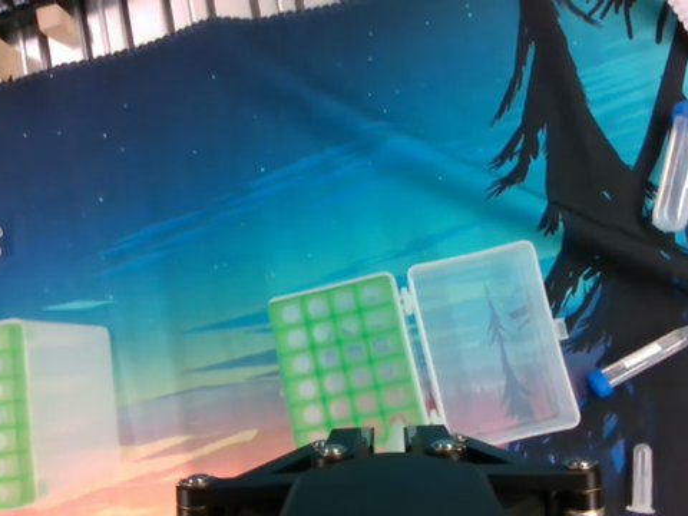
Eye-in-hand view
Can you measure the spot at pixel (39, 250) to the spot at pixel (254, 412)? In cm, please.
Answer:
24.4 centimetres
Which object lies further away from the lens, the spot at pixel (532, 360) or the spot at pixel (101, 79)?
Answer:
The spot at pixel (101, 79)
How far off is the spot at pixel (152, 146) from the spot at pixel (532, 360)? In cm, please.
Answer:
38.4 centimetres
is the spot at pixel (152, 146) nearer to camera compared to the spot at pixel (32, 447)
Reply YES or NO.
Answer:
NO
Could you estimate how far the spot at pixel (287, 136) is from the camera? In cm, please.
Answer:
58.2 centimetres
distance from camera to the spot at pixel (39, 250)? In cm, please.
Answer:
60.6 centimetres
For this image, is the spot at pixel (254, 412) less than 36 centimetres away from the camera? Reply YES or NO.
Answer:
NO
